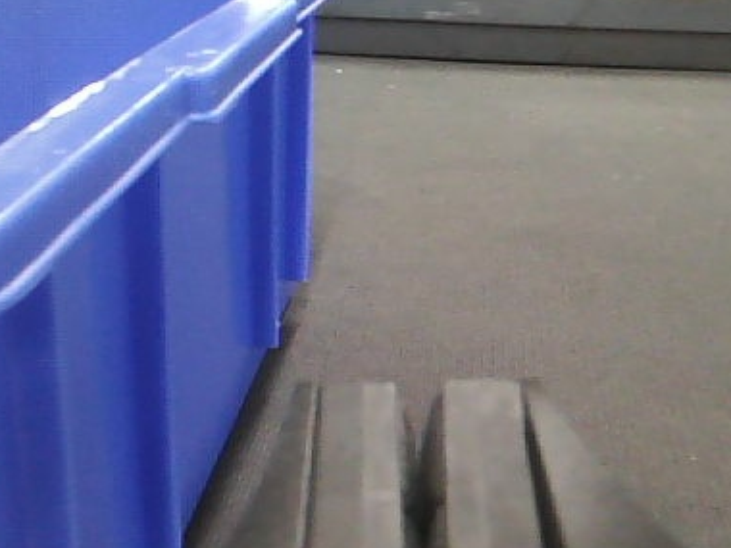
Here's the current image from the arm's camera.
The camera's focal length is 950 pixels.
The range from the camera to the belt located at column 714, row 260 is 55.6 cm.
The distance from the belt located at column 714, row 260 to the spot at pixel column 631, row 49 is 48.3 cm.
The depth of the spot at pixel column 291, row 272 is 48.7 cm.
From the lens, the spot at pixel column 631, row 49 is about 97.6 cm away.
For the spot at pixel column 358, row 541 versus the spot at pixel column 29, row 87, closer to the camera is the spot at pixel column 358, row 541.
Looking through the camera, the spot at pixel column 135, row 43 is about 47.9 cm away.
